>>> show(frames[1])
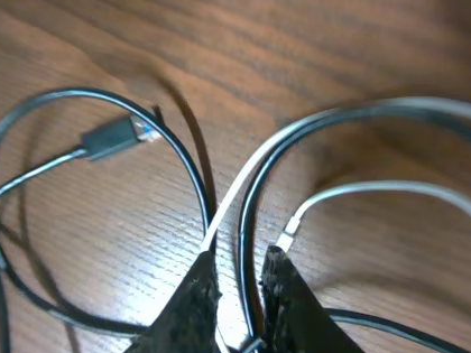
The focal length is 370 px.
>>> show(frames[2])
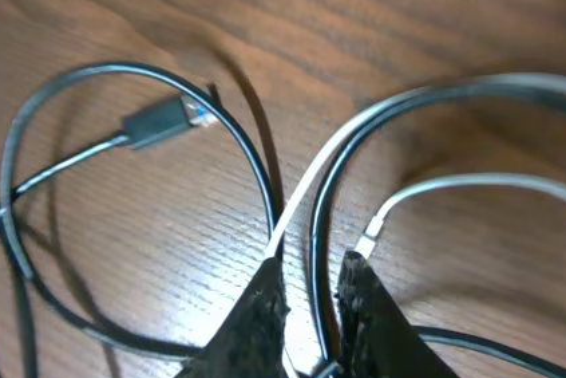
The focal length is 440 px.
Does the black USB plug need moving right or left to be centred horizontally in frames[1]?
right
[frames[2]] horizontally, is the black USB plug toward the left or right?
left
